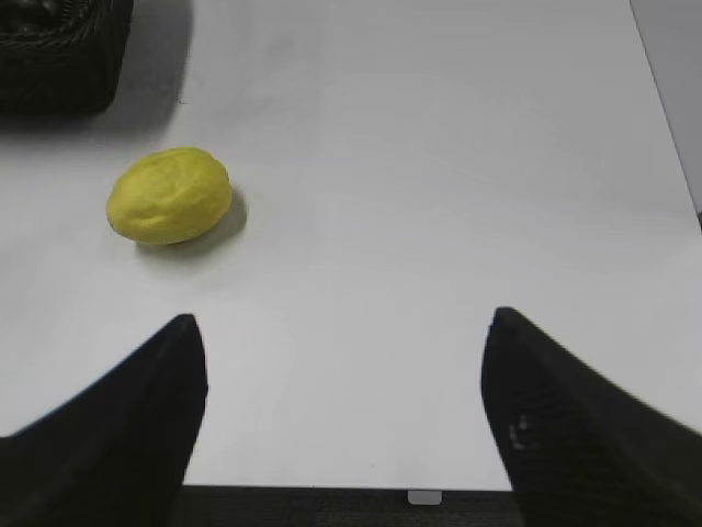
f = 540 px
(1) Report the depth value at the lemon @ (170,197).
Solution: 340 millimeters
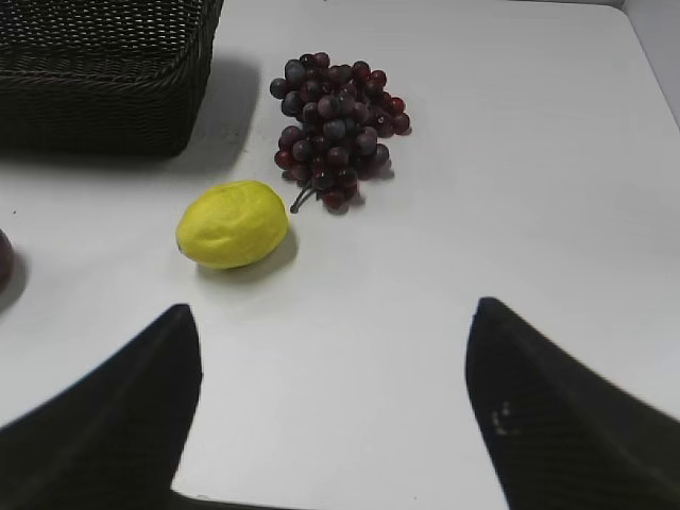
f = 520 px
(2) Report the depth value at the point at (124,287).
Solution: 389 millimeters
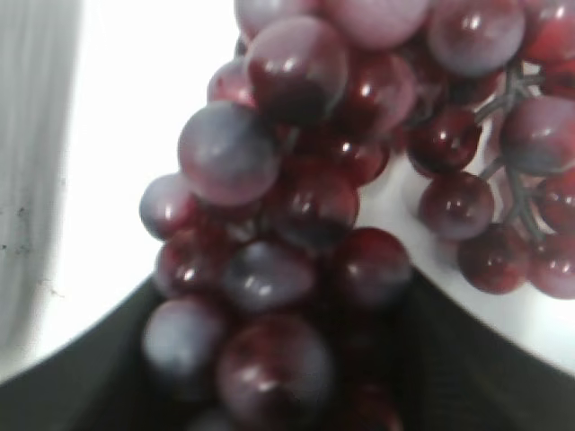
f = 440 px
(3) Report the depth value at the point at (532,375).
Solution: 67 millimeters
